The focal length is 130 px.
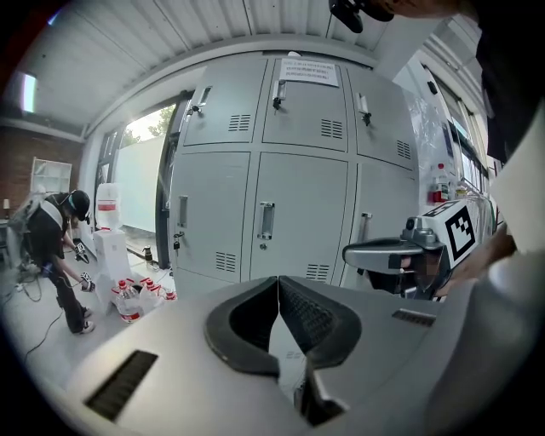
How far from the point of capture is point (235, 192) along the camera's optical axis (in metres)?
0.37

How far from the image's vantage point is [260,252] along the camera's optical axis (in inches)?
14.83

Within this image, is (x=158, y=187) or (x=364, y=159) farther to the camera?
(x=158, y=187)

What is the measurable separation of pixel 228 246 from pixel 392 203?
0.54 meters

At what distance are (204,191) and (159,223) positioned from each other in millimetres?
1265

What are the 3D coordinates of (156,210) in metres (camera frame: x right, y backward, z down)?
(-1.250, -1.087, -0.064)

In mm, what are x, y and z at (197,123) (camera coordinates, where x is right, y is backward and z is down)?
(-270, -358, -334)

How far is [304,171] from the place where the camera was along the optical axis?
1.139ft

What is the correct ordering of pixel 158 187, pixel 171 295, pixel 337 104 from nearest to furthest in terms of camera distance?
pixel 337 104, pixel 171 295, pixel 158 187

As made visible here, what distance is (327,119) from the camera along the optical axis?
1.072ft

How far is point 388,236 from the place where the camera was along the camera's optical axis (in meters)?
0.33

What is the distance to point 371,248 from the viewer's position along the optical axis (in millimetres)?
139

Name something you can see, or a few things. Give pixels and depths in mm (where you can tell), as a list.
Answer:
- lockers (289, 204): 358 mm
- paper notice (306, 71)

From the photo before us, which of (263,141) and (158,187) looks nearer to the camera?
(263,141)

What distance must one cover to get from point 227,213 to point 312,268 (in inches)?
12.15

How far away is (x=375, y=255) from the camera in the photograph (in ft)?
0.43

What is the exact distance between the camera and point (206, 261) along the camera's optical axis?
394 mm

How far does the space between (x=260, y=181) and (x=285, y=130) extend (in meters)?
0.17
